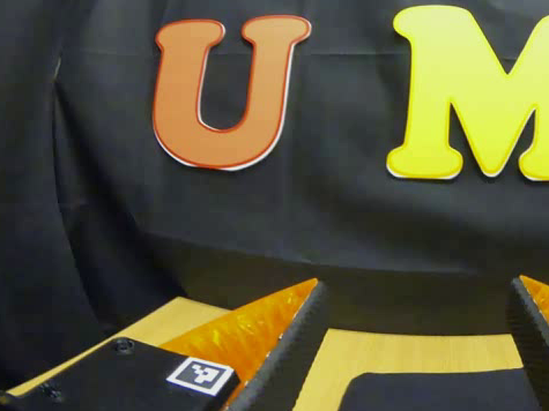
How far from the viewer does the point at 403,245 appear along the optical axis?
1.768 ft

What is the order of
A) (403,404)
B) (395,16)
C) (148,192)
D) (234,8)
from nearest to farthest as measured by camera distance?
(403,404) < (395,16) < (234,8) < (148,192)

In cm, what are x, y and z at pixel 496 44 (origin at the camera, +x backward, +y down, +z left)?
(-42.8, -27.5, -32.0)

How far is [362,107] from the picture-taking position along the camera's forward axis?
529 millimetres

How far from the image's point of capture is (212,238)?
66.8 cm

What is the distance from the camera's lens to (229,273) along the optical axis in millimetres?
684

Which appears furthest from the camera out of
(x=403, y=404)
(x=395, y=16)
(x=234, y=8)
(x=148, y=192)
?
(x=148, y=192)

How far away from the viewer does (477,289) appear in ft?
1.699

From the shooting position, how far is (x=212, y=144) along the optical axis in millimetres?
636

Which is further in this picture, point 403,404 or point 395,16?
point 395,16

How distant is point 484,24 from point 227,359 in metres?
0.586

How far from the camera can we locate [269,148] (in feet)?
1.959

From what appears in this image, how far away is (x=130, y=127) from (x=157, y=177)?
12.5 cm

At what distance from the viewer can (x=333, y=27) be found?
1.711 ft

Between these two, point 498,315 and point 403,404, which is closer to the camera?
point 403,404

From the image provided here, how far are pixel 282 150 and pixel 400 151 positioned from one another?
0.188 metres

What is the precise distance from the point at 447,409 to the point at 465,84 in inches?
20.87

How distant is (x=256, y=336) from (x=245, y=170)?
516 millimetres

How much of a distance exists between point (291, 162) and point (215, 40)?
283mm

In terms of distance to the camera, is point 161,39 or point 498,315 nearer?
point 498,315

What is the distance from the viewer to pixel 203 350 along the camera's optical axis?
0.351ft

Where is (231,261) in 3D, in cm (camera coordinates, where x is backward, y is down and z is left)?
(-66.8, 11.4, 8.2)

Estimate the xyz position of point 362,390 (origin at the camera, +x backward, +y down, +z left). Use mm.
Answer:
(-458, 300, -89)
